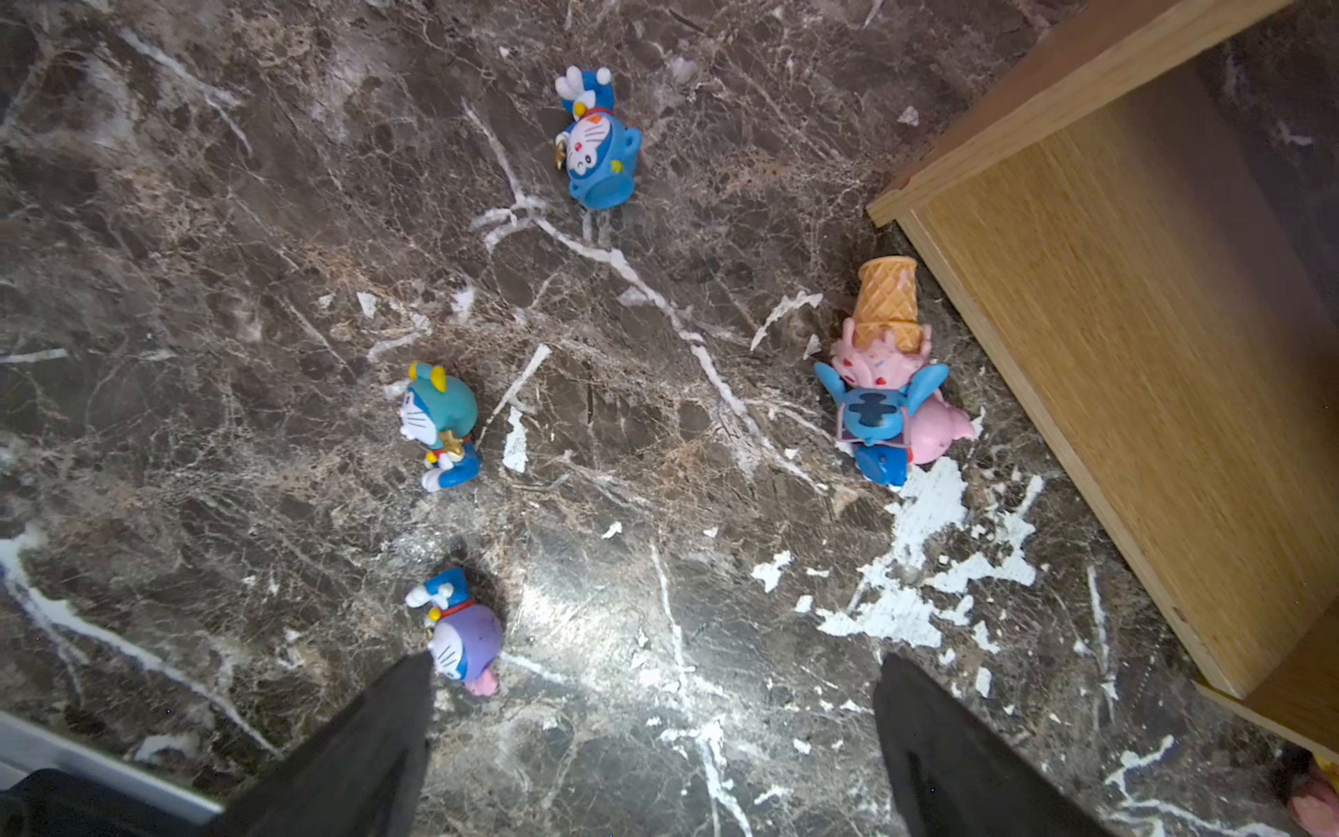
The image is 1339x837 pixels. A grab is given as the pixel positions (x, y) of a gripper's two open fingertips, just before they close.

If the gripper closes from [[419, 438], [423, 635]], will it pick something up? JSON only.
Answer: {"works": false, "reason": "finger_hits_object"}

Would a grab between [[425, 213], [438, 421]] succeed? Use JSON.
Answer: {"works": false, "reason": "finger_hits_object"}

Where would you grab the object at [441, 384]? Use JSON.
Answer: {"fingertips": [[389, 424], [509, 421]]}

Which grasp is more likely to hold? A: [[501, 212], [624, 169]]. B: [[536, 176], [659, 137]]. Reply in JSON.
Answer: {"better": "B", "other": "finger_hits_object"}

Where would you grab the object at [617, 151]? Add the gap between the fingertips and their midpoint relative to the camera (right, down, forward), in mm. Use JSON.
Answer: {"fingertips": [[540, 155], [659, 142]], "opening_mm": 51, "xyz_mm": [-23, -108, 202]}

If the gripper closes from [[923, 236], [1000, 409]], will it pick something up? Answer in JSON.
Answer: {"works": false, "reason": "misses"}

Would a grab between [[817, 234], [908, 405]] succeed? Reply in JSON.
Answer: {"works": false, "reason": "finger_hits_object"}

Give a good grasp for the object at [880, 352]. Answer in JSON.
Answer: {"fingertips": [[805, 414], [933, 343]]}

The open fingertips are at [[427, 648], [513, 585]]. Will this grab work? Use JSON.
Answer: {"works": true}

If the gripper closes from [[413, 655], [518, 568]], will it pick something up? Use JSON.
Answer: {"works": true}

